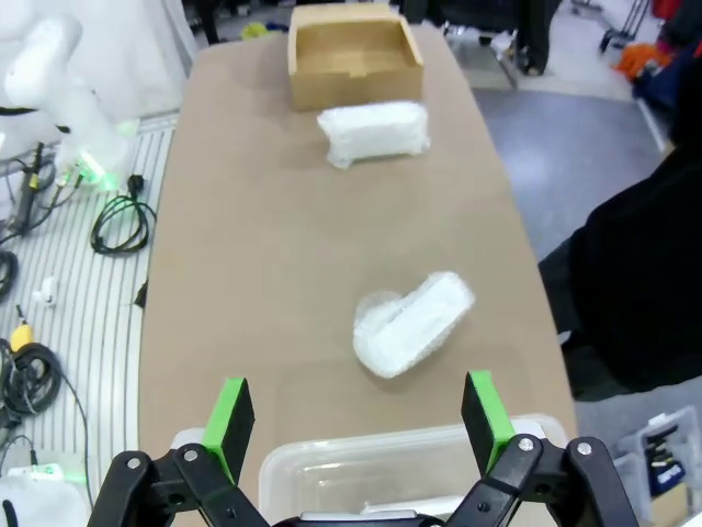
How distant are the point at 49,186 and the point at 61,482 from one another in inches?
28.88

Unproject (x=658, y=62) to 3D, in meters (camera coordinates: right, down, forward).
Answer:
(2.214, -1.516, 1.969)

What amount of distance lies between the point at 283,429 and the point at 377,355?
0.529 ft

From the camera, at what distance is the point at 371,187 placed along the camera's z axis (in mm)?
633

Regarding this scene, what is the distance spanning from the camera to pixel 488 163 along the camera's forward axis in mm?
657

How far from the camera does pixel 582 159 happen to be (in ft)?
6.20

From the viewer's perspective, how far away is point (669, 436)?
1.18m

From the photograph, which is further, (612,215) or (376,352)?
(612,215)

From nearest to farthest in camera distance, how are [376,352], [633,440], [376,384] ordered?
1. [376,352]
2. [376,384]
3. [633,440]

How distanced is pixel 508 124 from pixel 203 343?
200.0 cm

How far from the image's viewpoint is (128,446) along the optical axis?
576 mm

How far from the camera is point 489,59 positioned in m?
2.21

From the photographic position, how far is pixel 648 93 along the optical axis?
6.647 ft

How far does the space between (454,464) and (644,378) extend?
0.41 metres

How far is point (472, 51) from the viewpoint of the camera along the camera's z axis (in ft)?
7.37

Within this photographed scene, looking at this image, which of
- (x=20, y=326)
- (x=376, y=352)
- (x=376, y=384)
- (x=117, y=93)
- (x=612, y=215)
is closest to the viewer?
(x=376, y=352)

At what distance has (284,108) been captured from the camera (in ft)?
2.36

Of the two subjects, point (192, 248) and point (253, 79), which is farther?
point (253, 79)

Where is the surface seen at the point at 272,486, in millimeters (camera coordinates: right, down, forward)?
(-81, 220, 366)

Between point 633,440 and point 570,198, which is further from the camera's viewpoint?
point 570,198

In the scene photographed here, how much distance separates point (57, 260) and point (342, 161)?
0.68 m

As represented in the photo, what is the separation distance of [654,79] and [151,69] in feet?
10.08

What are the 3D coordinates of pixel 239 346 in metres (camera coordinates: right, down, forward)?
(-0.152, 0.100, 0.524)
